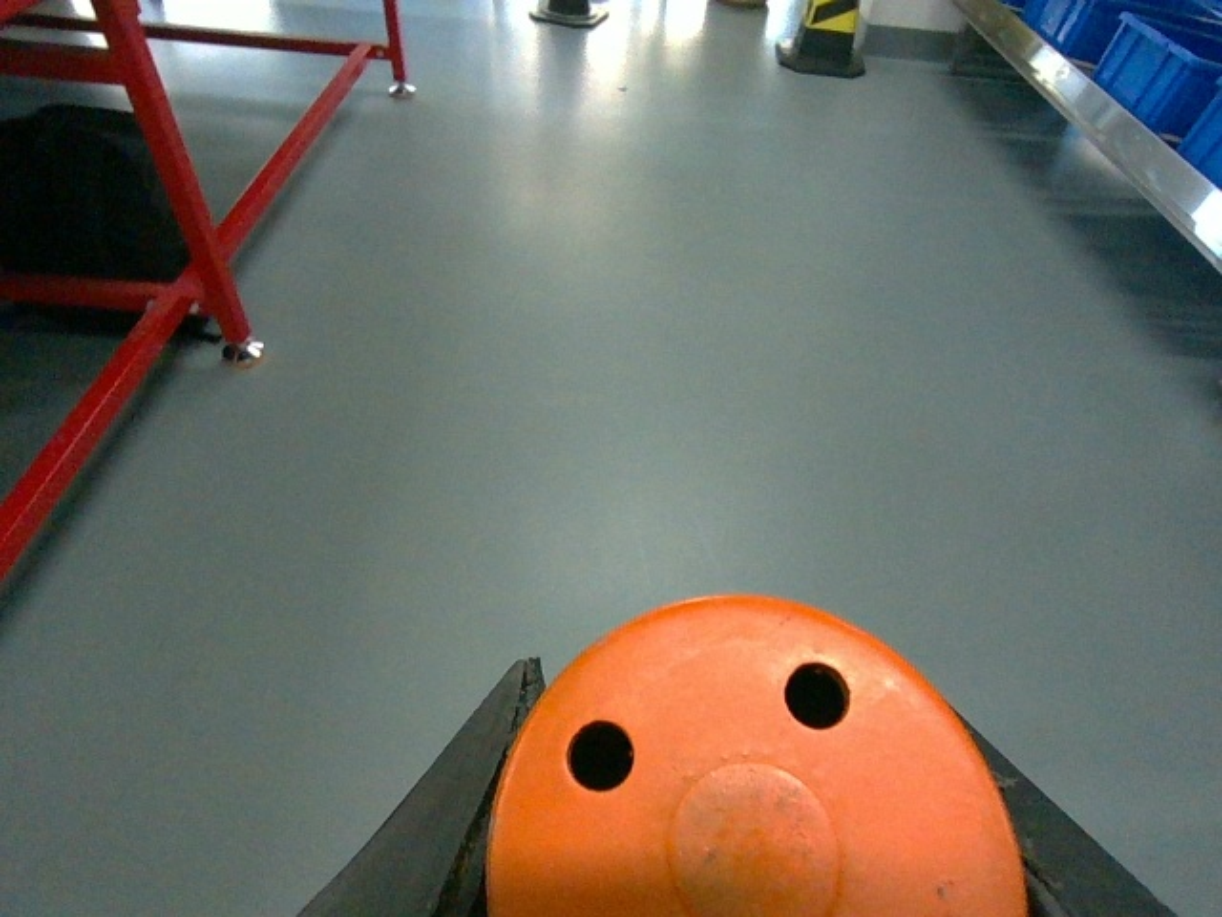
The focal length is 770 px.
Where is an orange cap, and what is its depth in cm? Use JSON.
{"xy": [745, 747], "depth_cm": 6.6}
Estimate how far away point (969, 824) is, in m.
0.064
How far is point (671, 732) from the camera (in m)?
0.067
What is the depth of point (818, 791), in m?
0.065
